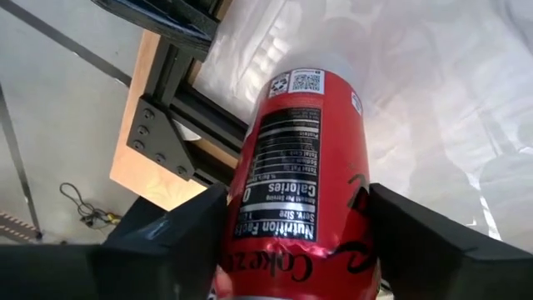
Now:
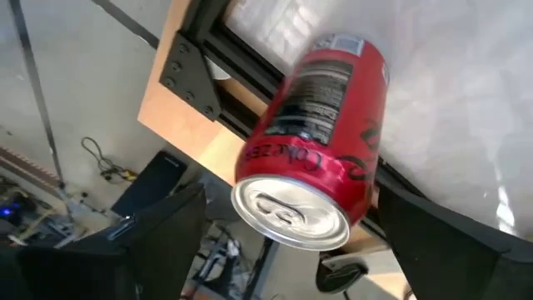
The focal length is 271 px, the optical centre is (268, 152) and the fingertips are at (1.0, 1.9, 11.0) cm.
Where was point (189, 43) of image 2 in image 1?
[154, 108]
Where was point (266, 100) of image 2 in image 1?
[236, 156]
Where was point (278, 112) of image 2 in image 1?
[246, 198]
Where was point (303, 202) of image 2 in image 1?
out of view
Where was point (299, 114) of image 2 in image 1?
[270, 200]
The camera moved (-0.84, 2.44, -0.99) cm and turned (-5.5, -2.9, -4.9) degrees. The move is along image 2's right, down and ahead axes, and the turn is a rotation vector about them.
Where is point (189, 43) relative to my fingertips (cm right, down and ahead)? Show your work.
Same point in image 1: (154, 108)
Lens distortion: small
Corrected for the turn = (154, 108) rotated by (5.5, 2.9, 4.9) degrees = (173, 73)
Parallax in y = 73 - 43 = 30 px
Pixels from centre = 73 - 152 = -79 px
Depth = (focal length * move down - pixels from centre * move ahead) / parallax = (271 * 2.44 - (-79) * (-0.99)) / 30 = (661.24 - 78.21) / 30 = 583.03 / 30 = 19.4 cm
Right of the camera = (x - centre x) * depth / focal length = (189 - 268) * 19.4 / 271 = -5.7 cm
Down from the camera = (y - centre y) * depth / focal length = (43 - 152) * 19.4 / 271 = -7.8 cm
From the fingertips = (right, down, depth) - fingertips = (-5.7, -7.8, 19.4) - (1.0, 1.9, 11.0) = (-6.7, -9.7, 8.4) cm
Between the fingers? no
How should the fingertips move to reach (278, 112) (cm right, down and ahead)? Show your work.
Same point in image 1: (246, 198)
Lens distortion: small
Corrected for the turn = (246, 198) rotated by (5.5, 2.9, 4.9) degrees = (257, 170)
Parallax in y = 170 - 112 = 58 px
Pixels from centre = 170 - 152 = 18 px
Depth = (focal length * move down - pixels from centre * move ahead) / parallax = (271 * 2.44 - 18 * (-0.99)) / 58 = (661.24 - (-17.82)) / 58 = 679.06 / 58 = 11.7 cm
Right of the camera = (x - centre x) * depth / focal length = (278 - 268) * 11.7 / 271 = 0.4 cm
Down from the camera = (y - centre y) * depth / focal length = (112 - 152) * 11.7 / 271 = -1.7 cm
From the fingertips = (right, down, depth) - fingertips = (0.4, -1.7, 11.7) - (1.0, 1.9, 11.0) = (-0.6, -3.6, 0.7) cm
Between the fingers? no
